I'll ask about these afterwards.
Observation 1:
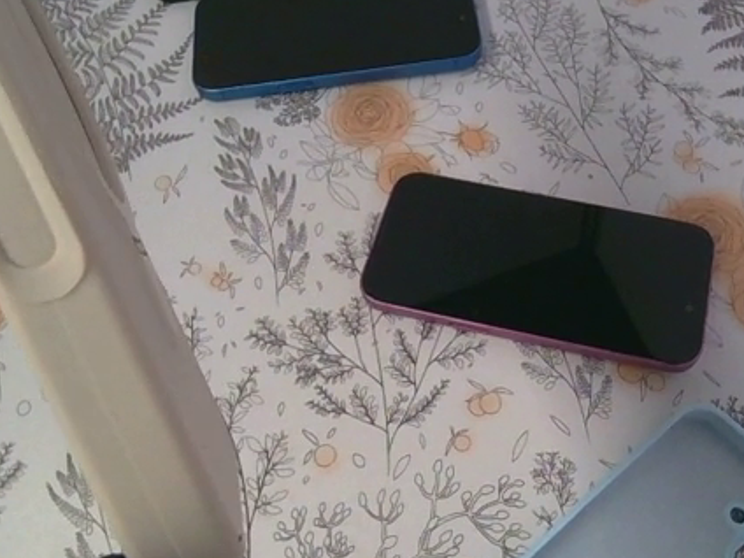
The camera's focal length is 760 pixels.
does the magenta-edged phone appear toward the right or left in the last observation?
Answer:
right
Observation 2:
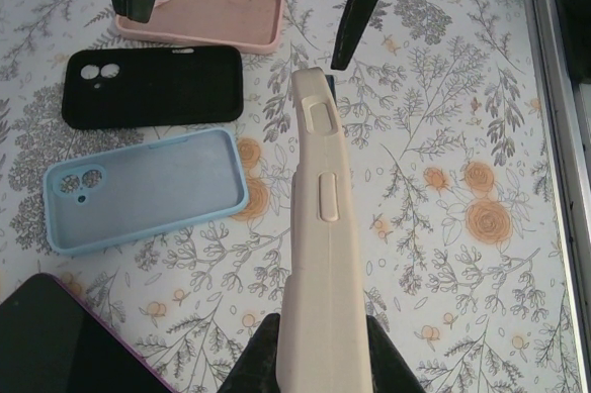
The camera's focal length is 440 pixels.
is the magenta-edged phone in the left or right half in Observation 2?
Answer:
left
